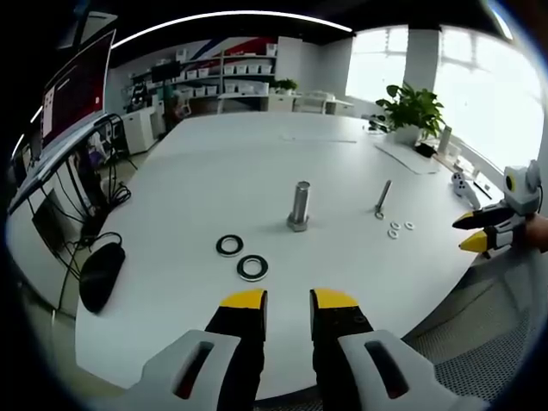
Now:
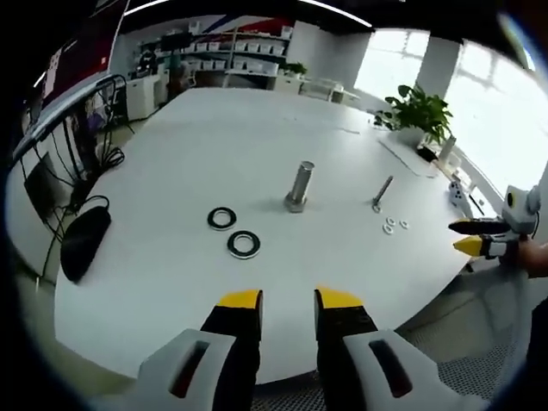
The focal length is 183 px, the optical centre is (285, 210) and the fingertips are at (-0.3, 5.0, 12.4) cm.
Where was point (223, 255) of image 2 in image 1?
[233, 279]
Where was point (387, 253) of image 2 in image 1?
[394, 258]
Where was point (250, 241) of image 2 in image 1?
[258, 264]
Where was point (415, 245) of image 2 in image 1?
[423, 245]
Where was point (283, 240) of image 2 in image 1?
[290, 260]
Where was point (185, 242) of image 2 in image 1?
[197, 270]
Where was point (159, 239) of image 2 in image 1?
[172, 270]
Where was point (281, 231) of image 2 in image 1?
[287, 251]
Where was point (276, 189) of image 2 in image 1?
[277, 210]
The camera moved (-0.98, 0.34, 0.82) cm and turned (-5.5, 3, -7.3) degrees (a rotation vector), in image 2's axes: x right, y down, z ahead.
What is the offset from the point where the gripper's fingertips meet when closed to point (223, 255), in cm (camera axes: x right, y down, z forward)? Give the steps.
Same point in image 1: (233, 279)
Lens distortion: small
With the camera's turn undone = (233, 279) rotated by (5.5, -3, 7.3) degrees = (217, 253)
Parallax in x = 217 - 223 = -6 px, too small to triangulate
Depth by eye: about 18.1 cm
Right of the camera: about -6.6 cm
Down from the camera: about 4.8 cm
From the fingertips = (right, down, depth) - fingertips = (-6.6, 4.8, 18.1) - (-0.3, 5.0, 12.4) = (-6.3, -0.2, 5.7) cm
Between the fingers? no
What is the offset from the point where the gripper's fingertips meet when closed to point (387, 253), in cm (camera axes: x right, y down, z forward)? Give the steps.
Same point in image 1: (394, 258)
Lens distortion: too large to triangulate
Depth by eye: about 22.9 cm
Right of the camera: about 14.6 cm
Down from the camera: about 6.3 cm
From the fingertips = (right, down, depth) - fingertips = (14.6, 6.3, 22.9) - (-0.3, 5.0, 12.4) = (14.9, 1.3, 10.5) cm
Between the fingers? no
